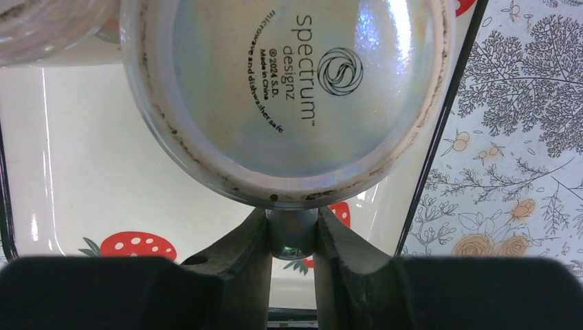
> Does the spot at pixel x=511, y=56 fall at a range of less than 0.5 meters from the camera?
yes
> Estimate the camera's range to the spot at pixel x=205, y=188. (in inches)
8.0
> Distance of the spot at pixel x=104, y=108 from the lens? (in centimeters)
17.7
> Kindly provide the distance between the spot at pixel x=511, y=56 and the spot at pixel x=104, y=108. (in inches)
10.6
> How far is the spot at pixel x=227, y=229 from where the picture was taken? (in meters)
0.216
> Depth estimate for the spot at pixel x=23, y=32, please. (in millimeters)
64
